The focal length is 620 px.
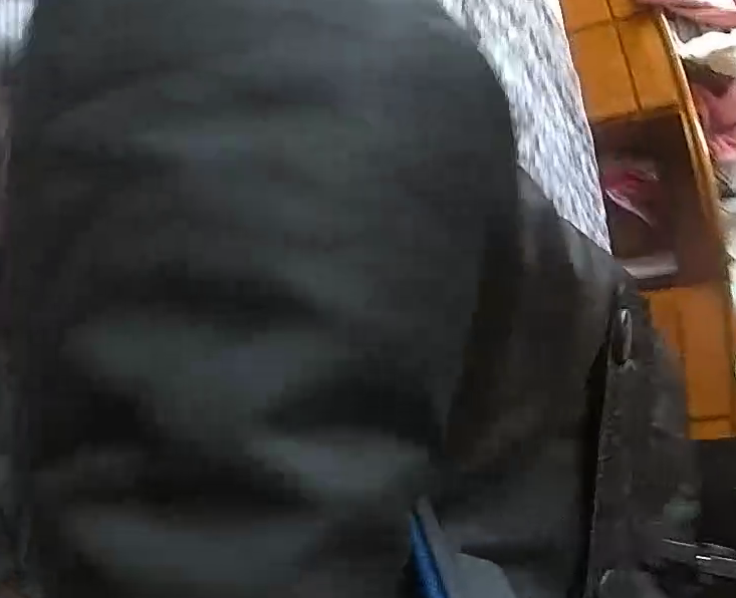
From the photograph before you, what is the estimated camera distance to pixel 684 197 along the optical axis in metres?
1.84

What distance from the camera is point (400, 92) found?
0.09 meters

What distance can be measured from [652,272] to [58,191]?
2.06 m

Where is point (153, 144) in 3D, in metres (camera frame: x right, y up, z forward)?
(-0.028, 0.021, 0.078)

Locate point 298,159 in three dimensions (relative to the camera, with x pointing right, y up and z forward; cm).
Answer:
(-0.9, 1.9, 8.2)

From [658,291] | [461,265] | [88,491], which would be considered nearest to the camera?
[88,491]

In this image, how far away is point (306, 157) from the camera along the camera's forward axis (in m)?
0.08

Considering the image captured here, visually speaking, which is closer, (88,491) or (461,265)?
(88,491)

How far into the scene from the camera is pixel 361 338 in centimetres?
8.2

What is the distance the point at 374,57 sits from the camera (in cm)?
9.0

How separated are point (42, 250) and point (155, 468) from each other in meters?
0.04

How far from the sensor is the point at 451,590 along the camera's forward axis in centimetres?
9.0

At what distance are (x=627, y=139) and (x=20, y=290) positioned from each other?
215.7 centimetres

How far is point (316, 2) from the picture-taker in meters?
0.09

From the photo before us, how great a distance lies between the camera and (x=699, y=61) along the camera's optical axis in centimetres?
177.8

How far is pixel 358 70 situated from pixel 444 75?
0.056 ft

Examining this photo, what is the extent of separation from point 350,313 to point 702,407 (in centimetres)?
187.7

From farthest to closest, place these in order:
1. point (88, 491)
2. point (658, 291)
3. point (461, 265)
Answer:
1. point (658, 291)
2. point (461, 265)
3. point (88, 491)

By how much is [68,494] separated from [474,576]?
6.6 cm

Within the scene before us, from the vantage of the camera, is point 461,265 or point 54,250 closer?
point 54,250

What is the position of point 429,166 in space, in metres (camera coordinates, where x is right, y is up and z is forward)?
(0.010, 0.021, 0.094)

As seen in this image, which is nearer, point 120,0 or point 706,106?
point 120,0

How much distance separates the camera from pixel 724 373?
1616 millimetres
